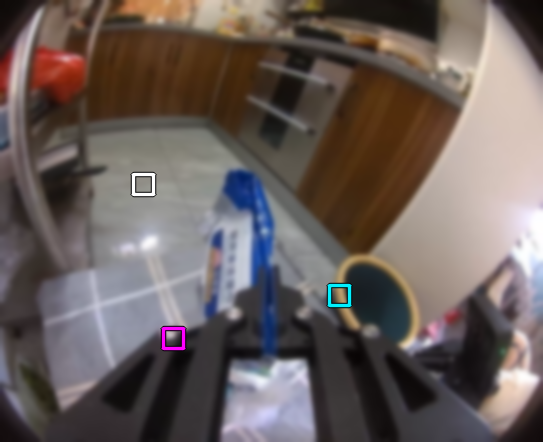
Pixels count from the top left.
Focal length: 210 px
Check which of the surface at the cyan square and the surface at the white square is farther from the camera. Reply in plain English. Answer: The more distant is the surface at the white square.
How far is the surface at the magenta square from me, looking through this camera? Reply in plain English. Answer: Maybe 6.2 centimetres.
